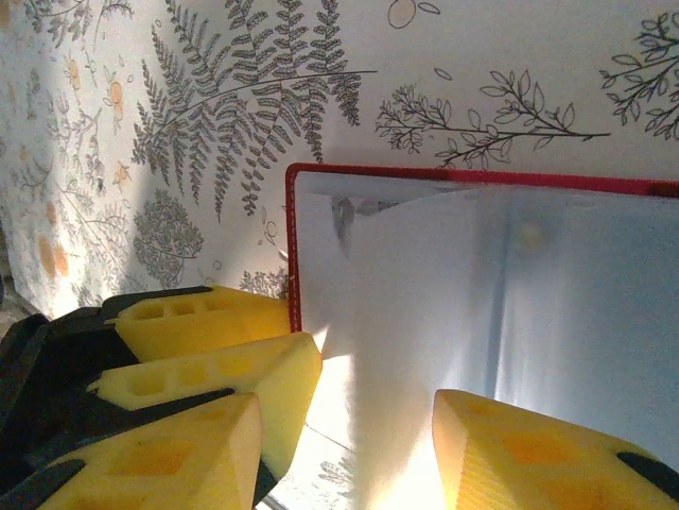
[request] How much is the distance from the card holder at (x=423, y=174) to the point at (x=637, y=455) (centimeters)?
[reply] Estimated: 7.8 centimeters.
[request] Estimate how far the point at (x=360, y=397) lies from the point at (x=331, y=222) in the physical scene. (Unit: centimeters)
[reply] Close to 6.2 centimeters.
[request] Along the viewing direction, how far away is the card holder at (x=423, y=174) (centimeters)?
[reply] The camera is 11.6 centimeters from the card holder at (x=423, y=174).
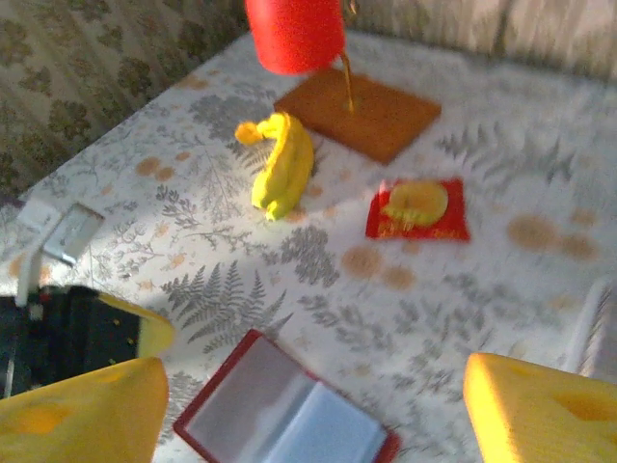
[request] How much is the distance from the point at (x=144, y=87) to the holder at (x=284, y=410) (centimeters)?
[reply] Estimated: 66.2 centimeters.
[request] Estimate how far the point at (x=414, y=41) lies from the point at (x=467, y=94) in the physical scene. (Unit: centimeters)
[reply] Close to 19.6 centimeters.
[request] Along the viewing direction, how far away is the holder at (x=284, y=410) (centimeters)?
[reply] The camera is 31.3 centimeters from the holder at (x=284, y=410).
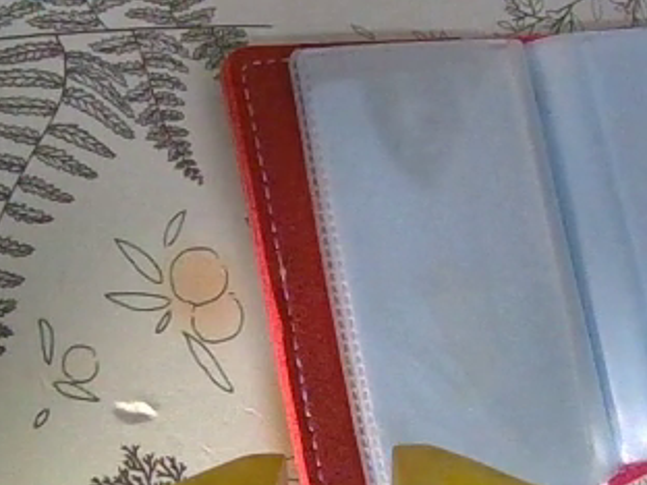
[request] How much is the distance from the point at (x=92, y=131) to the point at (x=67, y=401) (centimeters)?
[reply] Estimated: 4.4 centimeters.
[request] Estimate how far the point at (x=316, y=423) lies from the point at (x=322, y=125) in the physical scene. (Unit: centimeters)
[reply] Close to 5.2 centimeters.
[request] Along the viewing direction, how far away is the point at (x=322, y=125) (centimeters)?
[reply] The camera is 14.4 centimeters from the point at (x=322, y=125).
